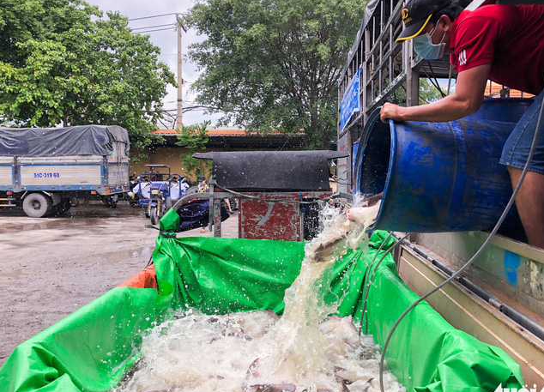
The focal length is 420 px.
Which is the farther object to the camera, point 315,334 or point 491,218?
point 315,334

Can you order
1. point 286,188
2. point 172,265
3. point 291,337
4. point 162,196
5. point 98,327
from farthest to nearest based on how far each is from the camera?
point 162,196 > point 286,188 > point 172,265 > point 291,337 > point 98,327

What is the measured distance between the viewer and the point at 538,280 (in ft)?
5.03

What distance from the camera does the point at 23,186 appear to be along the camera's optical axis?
13539 millimetres

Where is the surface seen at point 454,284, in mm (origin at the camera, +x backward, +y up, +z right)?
(-2122, -449, 926)

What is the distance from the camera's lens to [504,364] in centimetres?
130

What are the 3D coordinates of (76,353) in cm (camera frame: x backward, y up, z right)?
(-195, -74, -91)

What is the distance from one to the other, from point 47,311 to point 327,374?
11.4ft

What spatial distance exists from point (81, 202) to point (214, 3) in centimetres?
1090

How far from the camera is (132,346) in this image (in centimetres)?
263

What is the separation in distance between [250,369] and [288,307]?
0.57 metres

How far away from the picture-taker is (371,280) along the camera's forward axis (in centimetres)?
294

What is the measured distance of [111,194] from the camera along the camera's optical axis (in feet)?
47.5

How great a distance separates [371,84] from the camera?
289 inches

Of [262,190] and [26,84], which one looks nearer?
[262,190]

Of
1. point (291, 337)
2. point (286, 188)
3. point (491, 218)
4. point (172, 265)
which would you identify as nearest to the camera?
point (491, 218)

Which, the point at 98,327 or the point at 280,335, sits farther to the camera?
the point at 280,335

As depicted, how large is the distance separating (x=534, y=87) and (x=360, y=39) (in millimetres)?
6406

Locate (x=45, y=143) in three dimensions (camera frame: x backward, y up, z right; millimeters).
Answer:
(-13589, 1705, -7361)

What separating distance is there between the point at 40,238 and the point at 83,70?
879cm

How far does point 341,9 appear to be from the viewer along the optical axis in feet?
49.5

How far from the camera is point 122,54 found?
16561 mm

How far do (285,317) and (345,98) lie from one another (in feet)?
26.7
